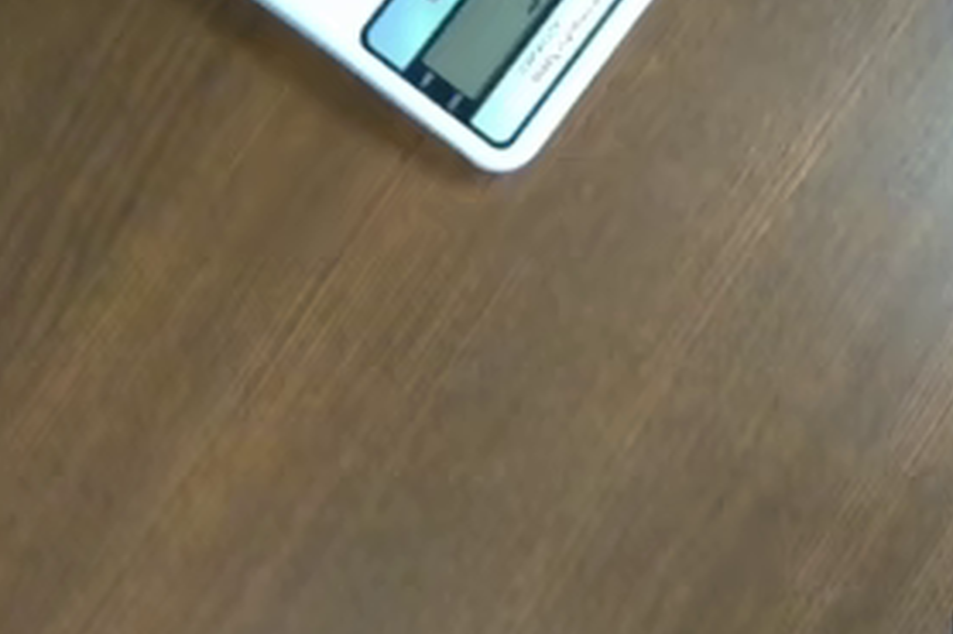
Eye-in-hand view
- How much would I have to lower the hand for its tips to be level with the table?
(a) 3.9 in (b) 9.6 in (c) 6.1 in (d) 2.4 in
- b
